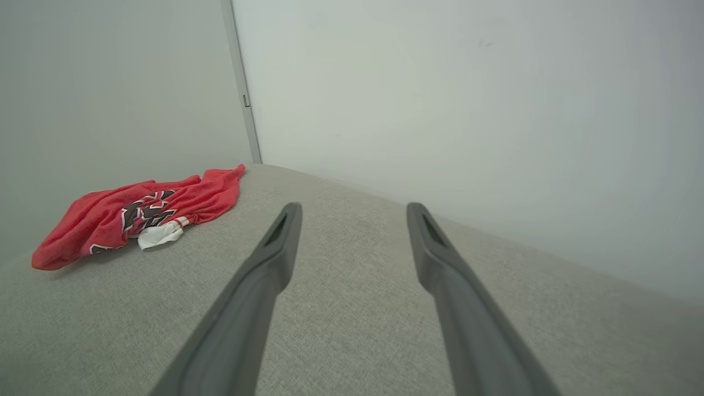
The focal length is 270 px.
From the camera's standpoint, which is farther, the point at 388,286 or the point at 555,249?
the point at 555,249

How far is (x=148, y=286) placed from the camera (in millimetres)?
290

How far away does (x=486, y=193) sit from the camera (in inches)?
20.16

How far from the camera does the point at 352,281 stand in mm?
291

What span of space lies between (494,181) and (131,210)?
0.573 meters

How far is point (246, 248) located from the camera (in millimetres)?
340

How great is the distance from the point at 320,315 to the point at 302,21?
634mm

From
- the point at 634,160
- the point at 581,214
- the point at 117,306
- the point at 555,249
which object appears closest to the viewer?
the point at 117,306

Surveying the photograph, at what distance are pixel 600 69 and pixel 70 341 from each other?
698 mm

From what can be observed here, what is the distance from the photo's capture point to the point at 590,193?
1.359ft

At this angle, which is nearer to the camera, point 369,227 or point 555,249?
point 369,227

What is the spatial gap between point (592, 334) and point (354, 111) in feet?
1.802

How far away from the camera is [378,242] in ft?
1.157

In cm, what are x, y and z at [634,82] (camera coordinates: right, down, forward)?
(38.1, -15.0, 33.9)

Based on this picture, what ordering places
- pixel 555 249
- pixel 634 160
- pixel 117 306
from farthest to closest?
pixel 555 249
pixel 634 160
pixel 117 306

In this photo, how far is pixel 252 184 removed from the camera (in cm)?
52.3

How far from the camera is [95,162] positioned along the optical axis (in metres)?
0.579

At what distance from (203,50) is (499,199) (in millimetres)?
789

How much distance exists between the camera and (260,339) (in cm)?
6.7

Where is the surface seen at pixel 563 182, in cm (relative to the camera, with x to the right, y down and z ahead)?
(34.8, -2.1, 43.1)

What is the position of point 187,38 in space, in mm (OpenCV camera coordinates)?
(-405, -388, 653)

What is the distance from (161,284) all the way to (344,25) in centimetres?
56.2

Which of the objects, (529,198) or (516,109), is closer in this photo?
(516,109)
